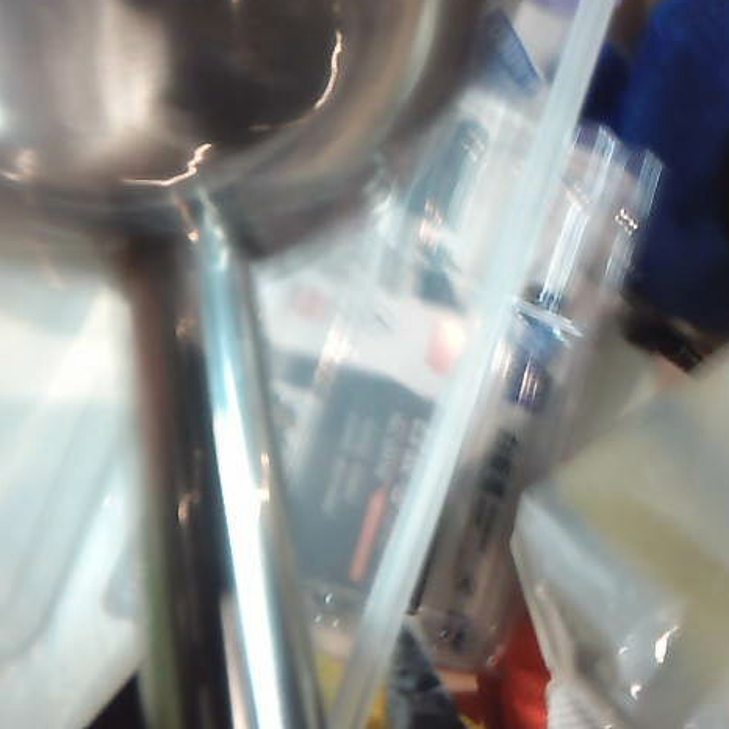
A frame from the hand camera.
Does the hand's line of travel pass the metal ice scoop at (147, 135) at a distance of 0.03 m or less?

No

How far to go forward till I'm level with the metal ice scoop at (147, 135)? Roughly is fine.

Estimated 0.10 m.

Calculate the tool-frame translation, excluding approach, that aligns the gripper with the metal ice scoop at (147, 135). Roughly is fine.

You'd move 0.04 m to the left and 0.04 m up.

